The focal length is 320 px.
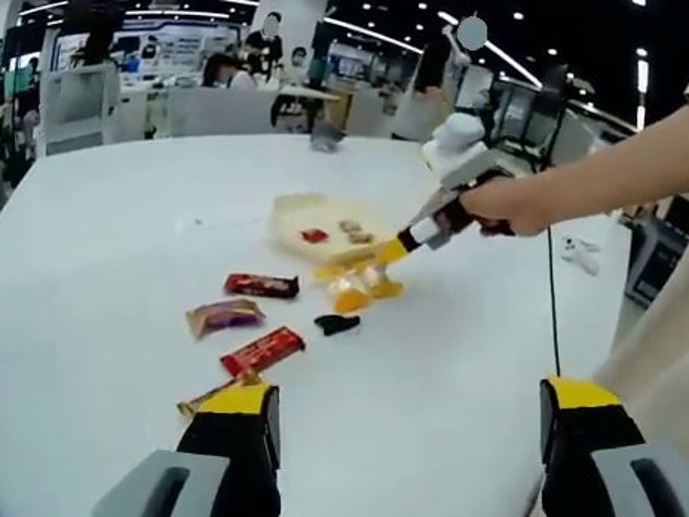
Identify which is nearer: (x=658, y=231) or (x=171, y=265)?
(x=171, y=265)

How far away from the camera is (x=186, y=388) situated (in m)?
0.25

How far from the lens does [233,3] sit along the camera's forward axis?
165.37 inches

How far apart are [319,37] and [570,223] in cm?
359.5

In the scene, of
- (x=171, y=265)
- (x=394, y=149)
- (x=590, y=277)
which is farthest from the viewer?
(x=394, y=149)

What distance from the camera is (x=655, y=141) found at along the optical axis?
15.9 cm

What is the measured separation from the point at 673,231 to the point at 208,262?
358.7 cm

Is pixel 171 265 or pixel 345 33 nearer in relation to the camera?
pixel 171 265

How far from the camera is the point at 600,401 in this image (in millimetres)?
71

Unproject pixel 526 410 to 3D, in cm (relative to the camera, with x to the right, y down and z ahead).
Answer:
(19.4, 17.7, 28.1)

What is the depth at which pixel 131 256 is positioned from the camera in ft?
1.25

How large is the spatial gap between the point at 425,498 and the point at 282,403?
15.0cm

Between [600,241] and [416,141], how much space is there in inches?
40.46

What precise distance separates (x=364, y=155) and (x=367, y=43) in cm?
516.8

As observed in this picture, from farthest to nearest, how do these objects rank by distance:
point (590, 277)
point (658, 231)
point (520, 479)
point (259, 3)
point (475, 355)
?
point (259, 3), point (658, 231), point (590, 277), point (475, 355), point (520, 479)

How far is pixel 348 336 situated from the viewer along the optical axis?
0.35 metres

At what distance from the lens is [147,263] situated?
0.38m

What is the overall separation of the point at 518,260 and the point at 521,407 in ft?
1.29

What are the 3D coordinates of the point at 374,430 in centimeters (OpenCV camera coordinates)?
(2.1, 15.6, 25.7)

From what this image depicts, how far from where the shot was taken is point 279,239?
1.556ft

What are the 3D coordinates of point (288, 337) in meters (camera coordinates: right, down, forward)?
(-0.060, 0.082, 0.320)

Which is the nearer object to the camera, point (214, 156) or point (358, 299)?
point (358, 299)

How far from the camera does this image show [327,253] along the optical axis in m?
0.46
